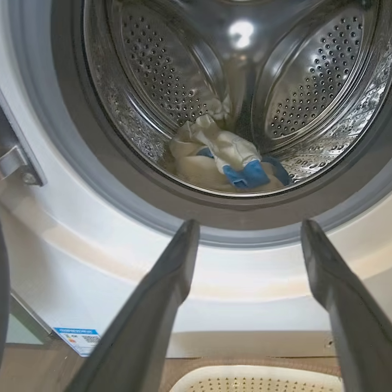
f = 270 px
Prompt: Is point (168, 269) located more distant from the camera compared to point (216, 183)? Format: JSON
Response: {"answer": false}

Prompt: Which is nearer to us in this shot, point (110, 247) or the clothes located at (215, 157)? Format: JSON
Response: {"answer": "point (110, 247)"}

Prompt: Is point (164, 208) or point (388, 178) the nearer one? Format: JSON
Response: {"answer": "point (388, 178)"}

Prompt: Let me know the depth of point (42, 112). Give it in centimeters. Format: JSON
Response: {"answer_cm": 23.0}

